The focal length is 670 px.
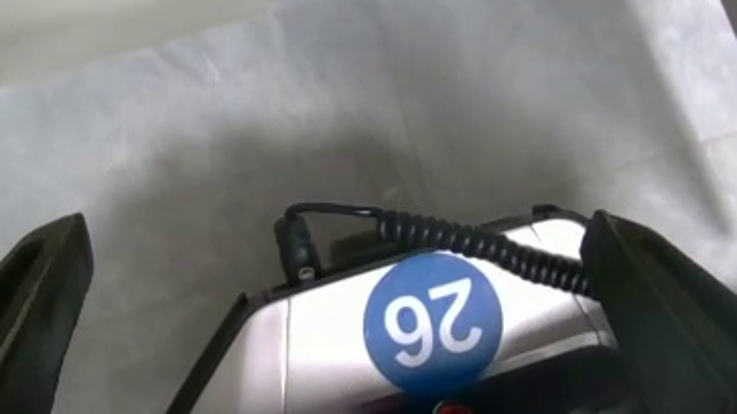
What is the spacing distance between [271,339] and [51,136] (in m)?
0.331

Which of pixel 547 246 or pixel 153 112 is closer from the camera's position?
pixel 547 246

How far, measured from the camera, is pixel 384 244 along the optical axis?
457 millimetres

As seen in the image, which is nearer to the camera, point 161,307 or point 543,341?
point 543,341

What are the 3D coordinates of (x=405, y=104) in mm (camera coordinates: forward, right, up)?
(686, 33, 101)

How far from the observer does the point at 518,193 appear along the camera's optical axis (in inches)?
28.04

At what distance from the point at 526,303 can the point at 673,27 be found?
1.407ft

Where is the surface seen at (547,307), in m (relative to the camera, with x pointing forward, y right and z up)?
(0.462, 0.120, -0.069)

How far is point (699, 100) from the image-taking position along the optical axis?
0.748 meters

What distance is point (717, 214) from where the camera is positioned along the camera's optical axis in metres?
0.762

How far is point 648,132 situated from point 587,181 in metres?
0.083

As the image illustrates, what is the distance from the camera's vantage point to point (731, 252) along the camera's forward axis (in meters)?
0.770

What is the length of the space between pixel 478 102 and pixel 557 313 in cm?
29.8

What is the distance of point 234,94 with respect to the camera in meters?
0.645

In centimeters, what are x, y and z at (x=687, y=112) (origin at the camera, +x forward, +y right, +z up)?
(74.7, 33.1, 9.7)

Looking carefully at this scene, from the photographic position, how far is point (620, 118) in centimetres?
73.3

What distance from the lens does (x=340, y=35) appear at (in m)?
0.668

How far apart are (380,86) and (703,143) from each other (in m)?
0.355

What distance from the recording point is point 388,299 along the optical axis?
1.450ft

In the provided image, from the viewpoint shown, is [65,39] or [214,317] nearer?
[65,39]

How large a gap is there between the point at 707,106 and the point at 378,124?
0.355 meters
